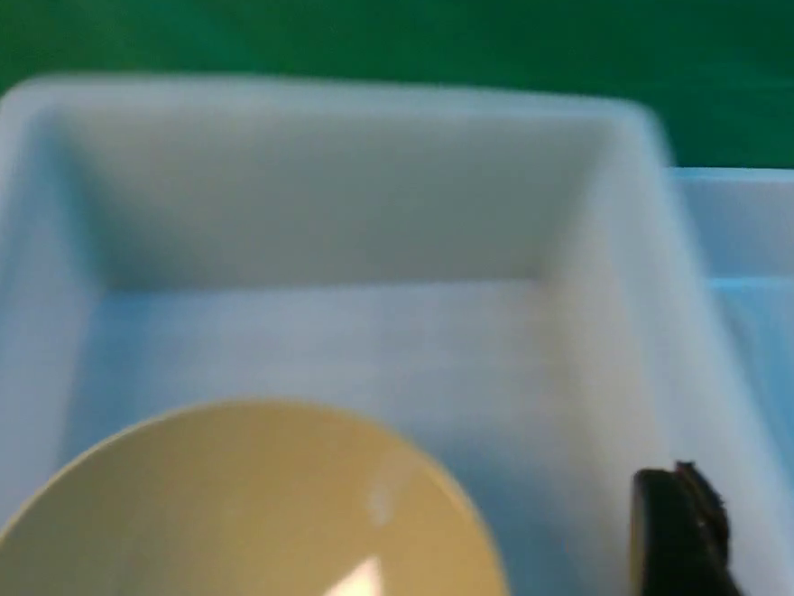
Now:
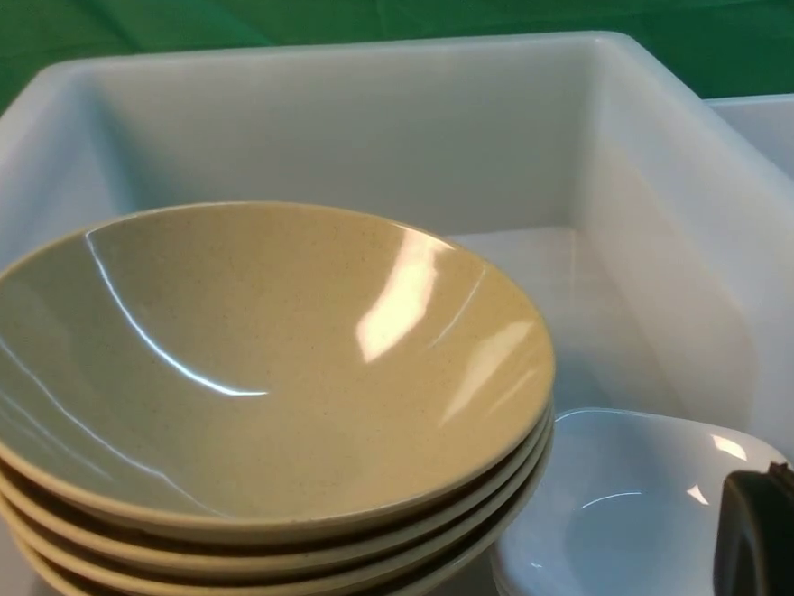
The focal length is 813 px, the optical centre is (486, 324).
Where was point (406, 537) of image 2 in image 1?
out of view
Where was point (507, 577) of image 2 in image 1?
out of view
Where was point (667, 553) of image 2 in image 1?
out of view
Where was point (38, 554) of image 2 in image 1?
out of view
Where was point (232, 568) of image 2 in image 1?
out of view
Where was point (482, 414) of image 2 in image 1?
out of view
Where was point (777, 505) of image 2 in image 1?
on the gripper
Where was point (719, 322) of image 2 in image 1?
hidden
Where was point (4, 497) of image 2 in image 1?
out of view
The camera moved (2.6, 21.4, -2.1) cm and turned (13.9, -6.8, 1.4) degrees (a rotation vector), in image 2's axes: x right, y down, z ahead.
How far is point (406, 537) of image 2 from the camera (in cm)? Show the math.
Match in image 1: out of view, so can't triangulate
Depth by eye ≈ 25.5 cm
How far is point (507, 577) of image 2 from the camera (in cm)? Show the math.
Match in image 1: out of view, so can't triangulate
Depth by eye ≈ 31.3 cm
